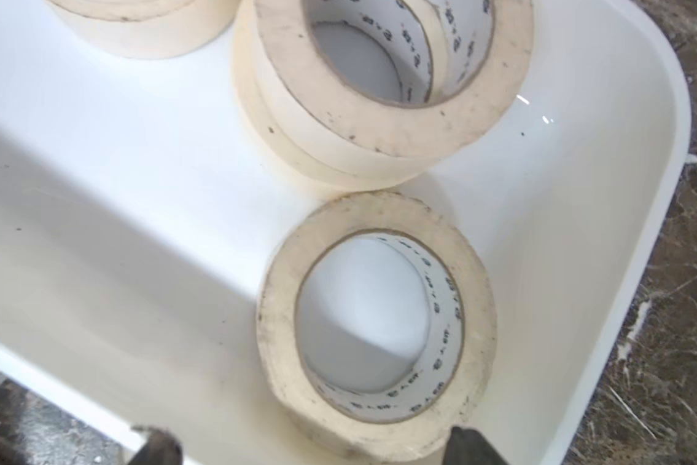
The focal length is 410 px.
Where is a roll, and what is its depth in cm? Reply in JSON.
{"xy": [396, 424], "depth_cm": 18.7}
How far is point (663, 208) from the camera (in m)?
0.18
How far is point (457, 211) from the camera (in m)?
0.24
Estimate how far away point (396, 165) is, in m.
0.16
